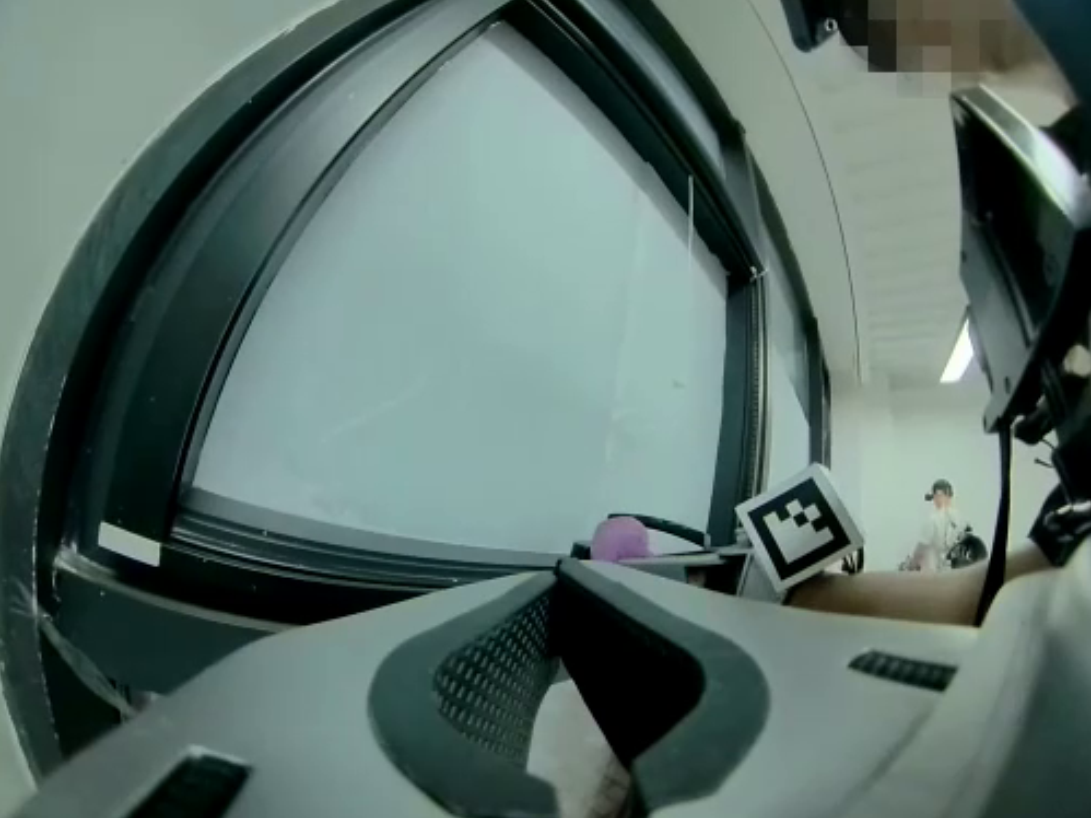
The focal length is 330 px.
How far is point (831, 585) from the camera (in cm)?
16.4
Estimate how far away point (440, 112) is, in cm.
28.3
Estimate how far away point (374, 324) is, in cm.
24.7
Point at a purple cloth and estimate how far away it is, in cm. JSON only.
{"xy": [619, 536], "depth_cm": 30.9}
